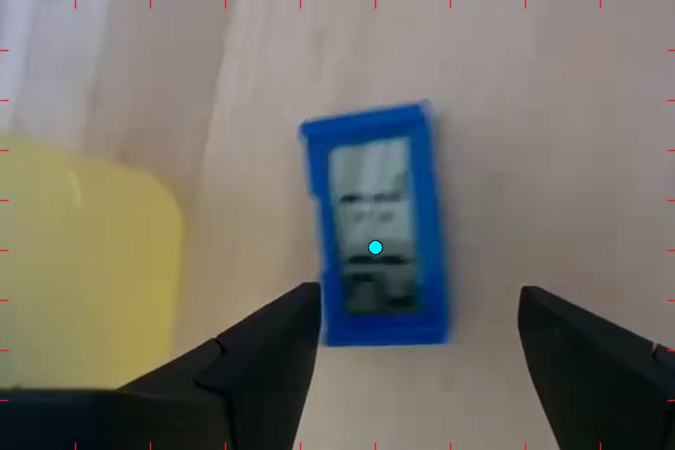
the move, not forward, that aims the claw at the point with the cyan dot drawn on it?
left: 1.0 centimetres, up: 0.8 centimetres
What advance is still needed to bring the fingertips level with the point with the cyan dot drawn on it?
approx. 1.6 centimetres
